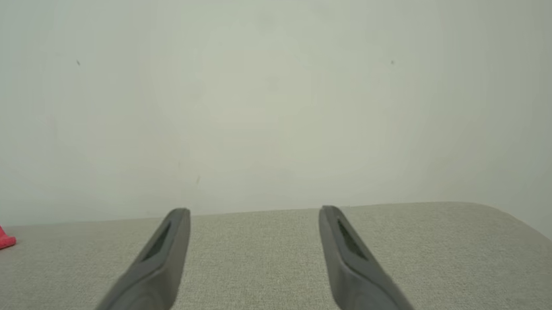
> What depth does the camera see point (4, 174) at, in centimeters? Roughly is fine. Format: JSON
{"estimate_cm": 66}
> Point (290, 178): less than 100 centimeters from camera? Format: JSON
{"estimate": true}
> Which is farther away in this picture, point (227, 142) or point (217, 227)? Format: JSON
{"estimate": "point (227, 142)"}
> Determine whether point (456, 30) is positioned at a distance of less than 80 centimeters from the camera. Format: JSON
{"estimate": true}
